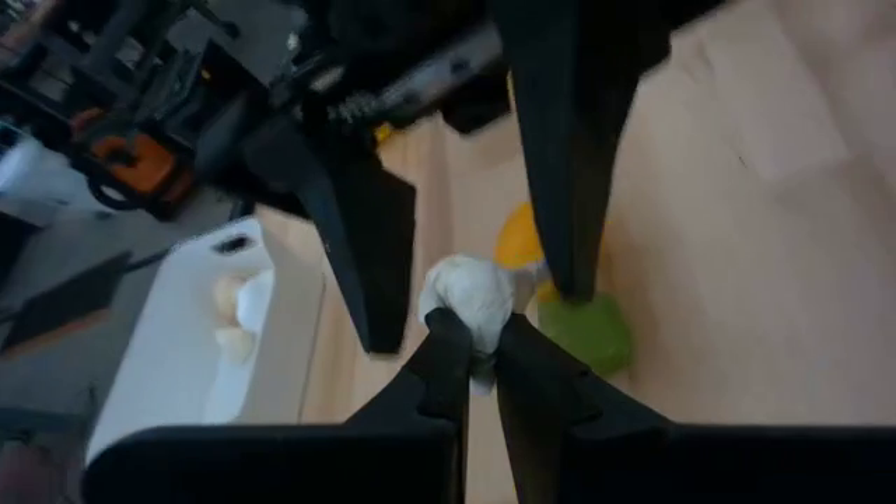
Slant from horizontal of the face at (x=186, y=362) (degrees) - 87 deg
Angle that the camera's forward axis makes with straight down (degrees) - 44 deg
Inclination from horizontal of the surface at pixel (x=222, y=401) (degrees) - 5 deg
